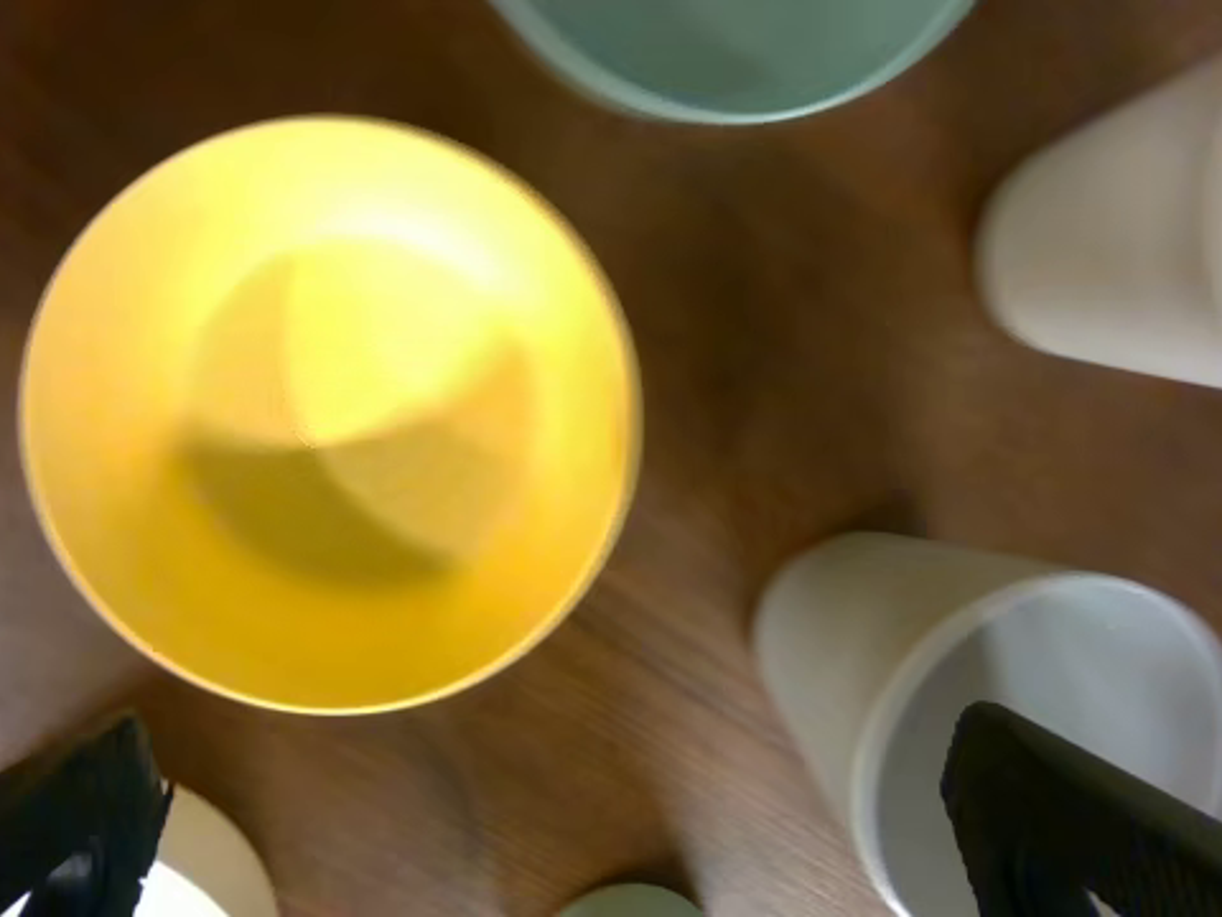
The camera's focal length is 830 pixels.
| the yellow bowl width, estimated | 12 cm |
